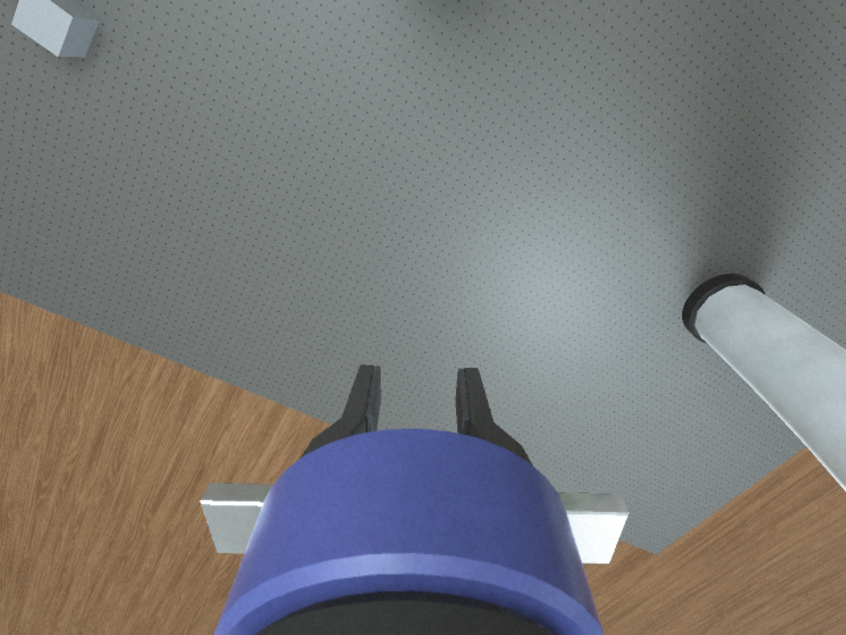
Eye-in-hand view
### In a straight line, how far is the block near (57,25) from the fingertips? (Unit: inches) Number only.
17

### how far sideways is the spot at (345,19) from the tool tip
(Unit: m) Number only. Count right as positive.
-0.07

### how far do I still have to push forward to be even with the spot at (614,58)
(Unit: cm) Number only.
36

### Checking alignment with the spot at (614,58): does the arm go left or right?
right

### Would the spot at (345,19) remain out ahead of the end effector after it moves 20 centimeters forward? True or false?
true

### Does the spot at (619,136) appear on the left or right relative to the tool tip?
right

